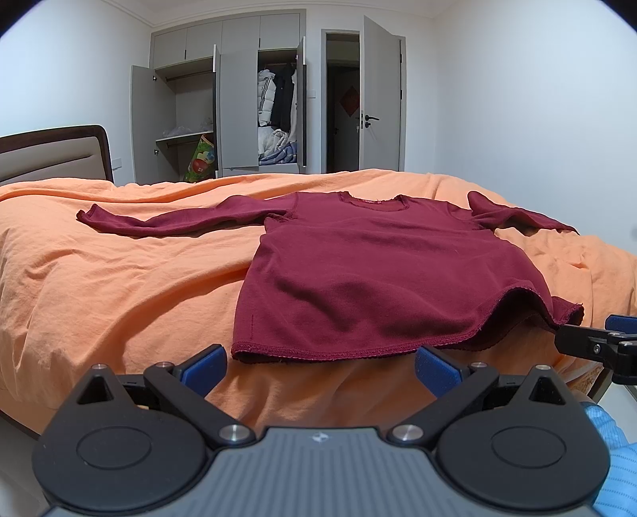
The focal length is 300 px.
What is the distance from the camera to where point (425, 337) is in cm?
23.2

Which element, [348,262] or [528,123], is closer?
[348,262]

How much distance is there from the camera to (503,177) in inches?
71.64

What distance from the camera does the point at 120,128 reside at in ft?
6.78

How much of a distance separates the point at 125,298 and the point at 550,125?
6.861 feet

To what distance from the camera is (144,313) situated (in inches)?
10.42

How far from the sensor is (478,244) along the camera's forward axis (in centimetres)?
39.4

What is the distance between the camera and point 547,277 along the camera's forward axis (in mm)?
319

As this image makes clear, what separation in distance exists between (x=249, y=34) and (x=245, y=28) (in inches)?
3.37

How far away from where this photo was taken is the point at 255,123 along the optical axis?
2686 millimetres

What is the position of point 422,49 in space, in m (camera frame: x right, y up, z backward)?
(1.125, 2.417, -2.326)

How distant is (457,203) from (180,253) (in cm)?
62.5

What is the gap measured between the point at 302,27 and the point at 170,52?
1.44 metres

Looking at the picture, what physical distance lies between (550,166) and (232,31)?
308.5 centimetres

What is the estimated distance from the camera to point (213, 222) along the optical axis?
18.99 inches

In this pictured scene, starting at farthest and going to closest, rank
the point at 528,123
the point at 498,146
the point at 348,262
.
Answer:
the point at 498,146 > the point at 528,123 > the point at 348,262

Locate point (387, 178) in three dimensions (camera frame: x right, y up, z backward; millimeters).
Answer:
(234, 323, -933)

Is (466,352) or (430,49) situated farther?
(430,49)

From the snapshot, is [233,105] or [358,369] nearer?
[358,369]

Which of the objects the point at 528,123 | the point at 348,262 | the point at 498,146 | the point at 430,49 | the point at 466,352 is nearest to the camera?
the point at 466,352

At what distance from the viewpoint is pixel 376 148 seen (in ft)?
8.15

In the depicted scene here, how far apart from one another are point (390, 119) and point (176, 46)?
2.44 metres

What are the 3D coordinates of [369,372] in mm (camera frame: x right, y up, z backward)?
(44, -83, -239)
